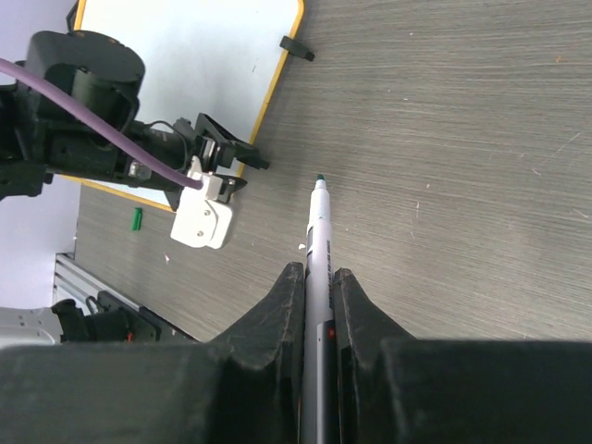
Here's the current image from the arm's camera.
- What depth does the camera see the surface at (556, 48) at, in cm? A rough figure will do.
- 31 centimeters
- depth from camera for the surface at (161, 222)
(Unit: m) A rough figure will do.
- 0.67 meters
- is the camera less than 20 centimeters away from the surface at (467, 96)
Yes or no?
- no
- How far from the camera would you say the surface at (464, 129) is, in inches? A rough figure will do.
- 14 inches
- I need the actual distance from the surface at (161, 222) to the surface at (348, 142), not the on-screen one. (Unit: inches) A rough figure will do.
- 15 inches
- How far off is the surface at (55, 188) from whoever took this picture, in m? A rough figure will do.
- 0.89 meters
